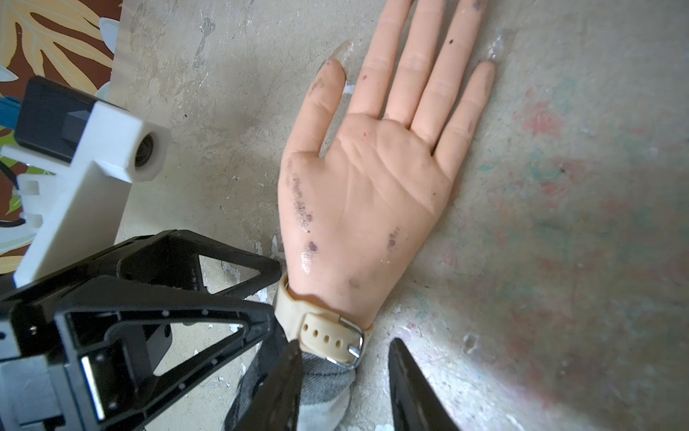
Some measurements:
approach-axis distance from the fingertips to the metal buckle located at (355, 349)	1.3 cm.
